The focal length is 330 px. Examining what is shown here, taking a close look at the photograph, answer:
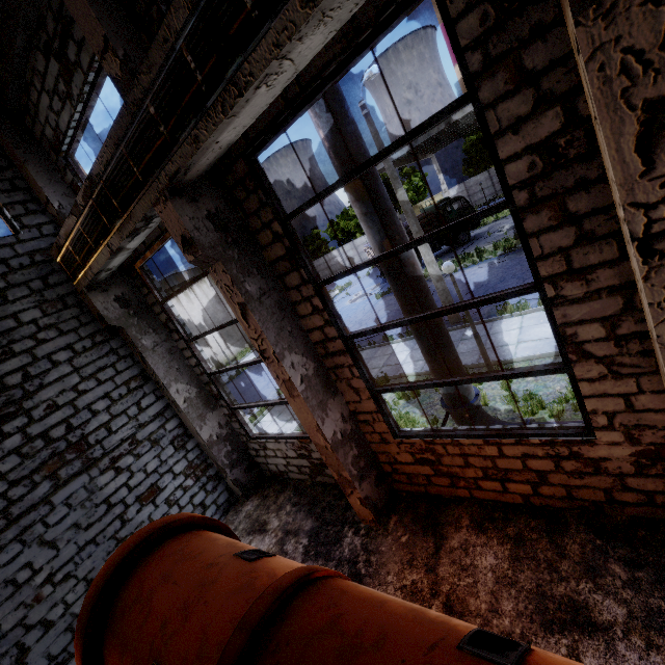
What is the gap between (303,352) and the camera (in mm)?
5582

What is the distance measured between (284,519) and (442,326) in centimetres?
555

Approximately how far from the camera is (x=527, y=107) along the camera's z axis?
9.62 ft

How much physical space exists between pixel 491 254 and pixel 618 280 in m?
18.5

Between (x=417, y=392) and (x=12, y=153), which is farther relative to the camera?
(x=417, y=392)

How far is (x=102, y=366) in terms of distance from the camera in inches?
293

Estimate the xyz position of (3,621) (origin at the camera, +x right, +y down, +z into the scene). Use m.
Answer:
(-5.56, 4.90, 5.62)

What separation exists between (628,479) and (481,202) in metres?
45.6

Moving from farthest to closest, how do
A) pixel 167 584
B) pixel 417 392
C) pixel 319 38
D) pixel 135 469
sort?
pixel 417 392 → pixel 135 469 → pixel 167 584 → pixel 319 38

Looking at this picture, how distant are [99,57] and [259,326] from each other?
4.17 m

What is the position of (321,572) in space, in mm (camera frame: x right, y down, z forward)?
(-121, 2665, 3699)

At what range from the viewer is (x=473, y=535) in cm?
510

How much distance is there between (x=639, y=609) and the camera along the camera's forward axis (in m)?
3.54

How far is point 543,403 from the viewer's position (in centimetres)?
718

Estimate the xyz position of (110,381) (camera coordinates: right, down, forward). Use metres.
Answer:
(-5.00, 1.11, 7.49)

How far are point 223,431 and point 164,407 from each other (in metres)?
1.59

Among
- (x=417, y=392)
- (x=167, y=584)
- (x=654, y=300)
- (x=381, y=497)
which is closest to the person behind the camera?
(x=654, y=300)

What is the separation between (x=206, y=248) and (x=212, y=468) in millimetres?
6436

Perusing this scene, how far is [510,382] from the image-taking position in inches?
340

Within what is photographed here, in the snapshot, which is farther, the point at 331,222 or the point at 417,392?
the point at 331,222

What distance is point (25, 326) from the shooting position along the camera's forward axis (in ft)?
21.7

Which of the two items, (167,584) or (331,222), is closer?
(167,584)

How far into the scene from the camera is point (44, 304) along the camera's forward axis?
22.7 feet
